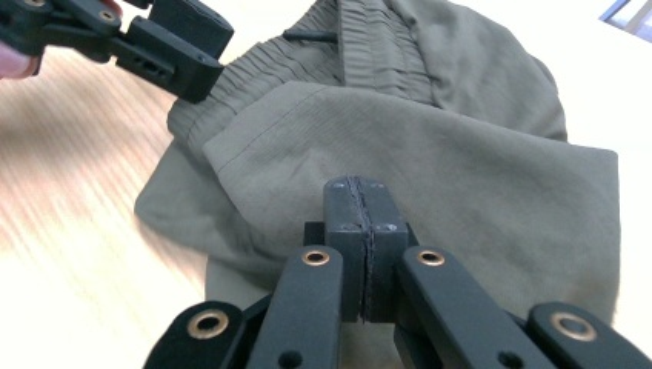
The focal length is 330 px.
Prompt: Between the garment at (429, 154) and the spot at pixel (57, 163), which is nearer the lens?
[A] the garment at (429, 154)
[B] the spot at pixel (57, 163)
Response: A

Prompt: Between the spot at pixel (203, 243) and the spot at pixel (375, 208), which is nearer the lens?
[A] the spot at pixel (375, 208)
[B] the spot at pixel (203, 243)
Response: A

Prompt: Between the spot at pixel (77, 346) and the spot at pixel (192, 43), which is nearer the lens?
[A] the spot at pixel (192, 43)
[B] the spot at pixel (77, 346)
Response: B

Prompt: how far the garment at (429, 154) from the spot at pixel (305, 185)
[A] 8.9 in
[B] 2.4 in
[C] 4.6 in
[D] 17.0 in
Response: B

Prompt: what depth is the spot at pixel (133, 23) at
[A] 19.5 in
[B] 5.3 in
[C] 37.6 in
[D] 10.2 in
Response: B

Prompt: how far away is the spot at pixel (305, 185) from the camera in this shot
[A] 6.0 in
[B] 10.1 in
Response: A

